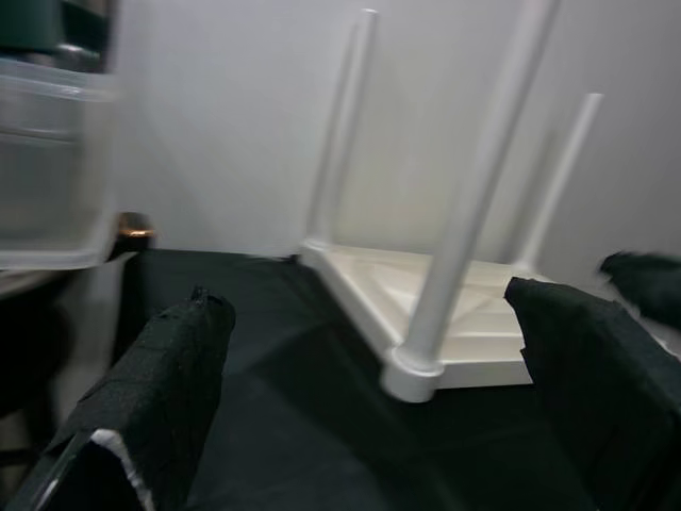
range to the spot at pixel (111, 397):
0.061 m
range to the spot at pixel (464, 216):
0.378 m
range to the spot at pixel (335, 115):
0.641 m
